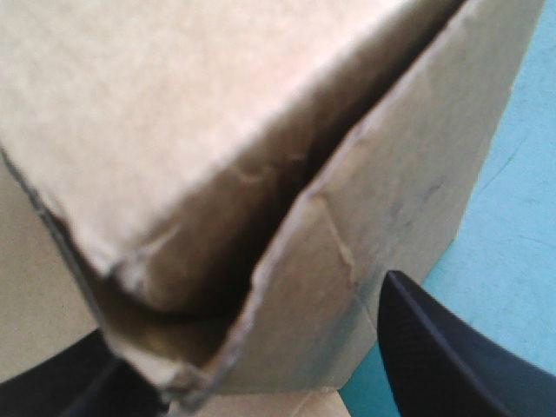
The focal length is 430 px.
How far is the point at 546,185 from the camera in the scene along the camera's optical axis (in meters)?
0.231

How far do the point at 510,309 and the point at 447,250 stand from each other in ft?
0.127

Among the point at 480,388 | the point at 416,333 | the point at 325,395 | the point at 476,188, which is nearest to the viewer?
the point at 480,388

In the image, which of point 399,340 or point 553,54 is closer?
point 399,340

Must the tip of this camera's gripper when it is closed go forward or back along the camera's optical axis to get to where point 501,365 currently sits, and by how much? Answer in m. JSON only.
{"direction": "back", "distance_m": 0.048}

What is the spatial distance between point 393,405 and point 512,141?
15.6 centimetres

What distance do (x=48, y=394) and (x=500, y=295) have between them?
20.8cm

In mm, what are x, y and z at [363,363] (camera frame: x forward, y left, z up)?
(210, -42, -85)

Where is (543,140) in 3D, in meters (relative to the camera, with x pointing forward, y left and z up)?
(0.241, -0.148, 0.027)

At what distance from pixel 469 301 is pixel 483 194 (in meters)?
0.060

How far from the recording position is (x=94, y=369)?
0.072m

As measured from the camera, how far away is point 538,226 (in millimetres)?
223

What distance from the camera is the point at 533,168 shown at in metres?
0.236

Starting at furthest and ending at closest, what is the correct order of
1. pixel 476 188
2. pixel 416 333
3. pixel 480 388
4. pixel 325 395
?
pixel 476 188, pixel 325 395, pixel 416 333, pixel 480 388

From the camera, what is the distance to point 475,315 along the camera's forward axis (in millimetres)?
211

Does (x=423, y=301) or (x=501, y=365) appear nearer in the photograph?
(x=501, y=365)

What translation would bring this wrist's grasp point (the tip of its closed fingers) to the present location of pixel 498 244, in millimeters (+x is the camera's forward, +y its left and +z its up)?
(101, -113, 3)

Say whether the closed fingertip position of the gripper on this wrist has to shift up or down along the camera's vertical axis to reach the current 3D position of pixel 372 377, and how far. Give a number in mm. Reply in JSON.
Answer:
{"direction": "down", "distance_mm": 58}

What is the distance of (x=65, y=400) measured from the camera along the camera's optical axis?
62 mm

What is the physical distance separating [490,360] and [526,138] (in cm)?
20.5

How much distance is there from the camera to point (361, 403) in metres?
0.203

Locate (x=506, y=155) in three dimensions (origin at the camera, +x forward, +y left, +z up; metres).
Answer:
(0.242, -0.128, 0.019)

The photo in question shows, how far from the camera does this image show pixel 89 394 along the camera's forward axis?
6.4cm

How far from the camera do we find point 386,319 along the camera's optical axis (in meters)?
0.113

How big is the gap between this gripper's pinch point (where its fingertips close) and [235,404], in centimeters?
11.7

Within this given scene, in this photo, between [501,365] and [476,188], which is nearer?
[501,365]
